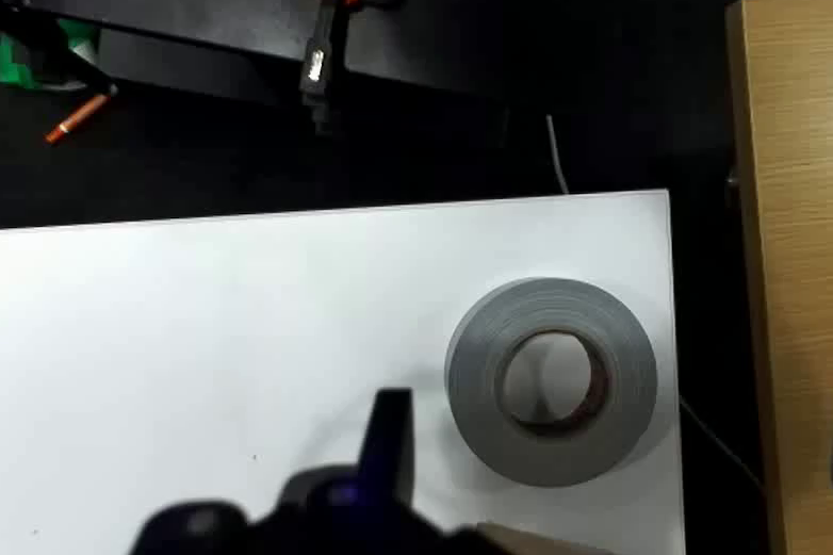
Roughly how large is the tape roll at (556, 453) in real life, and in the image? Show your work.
Real size ≈ 15.4 cm
Opposite edges: (445, 382), (656, 382)
Size in pixels = 656 − 445 = 211 px
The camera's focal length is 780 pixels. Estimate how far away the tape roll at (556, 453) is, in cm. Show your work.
Distance from the camera = focal length × real size / size in pixels = 780 × 15.4 / 211 = 56.9 cm
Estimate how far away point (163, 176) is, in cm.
134.8
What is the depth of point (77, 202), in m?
1.33
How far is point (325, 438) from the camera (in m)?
0.57
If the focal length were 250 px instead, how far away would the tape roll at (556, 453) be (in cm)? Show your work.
Distance from the camera = focal length × real size / size in pixels = 250 × 15.4 / 211 = 18.2 cm
